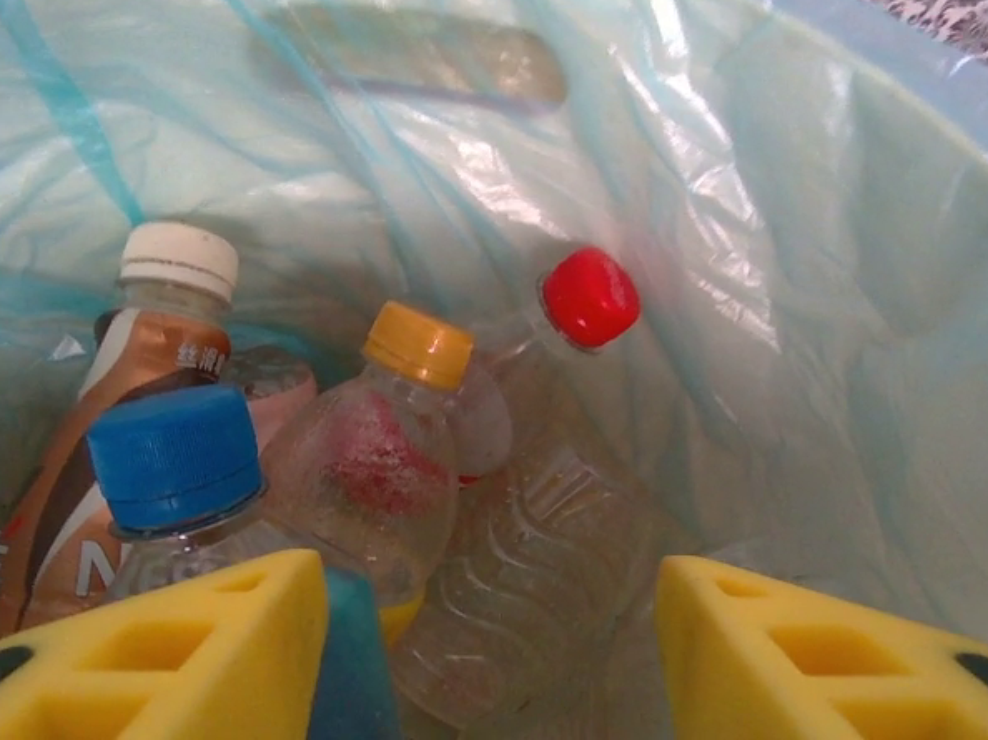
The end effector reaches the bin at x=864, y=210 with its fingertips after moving 8.2 cm right, 3.6 cm up and 7.3 cm forward.
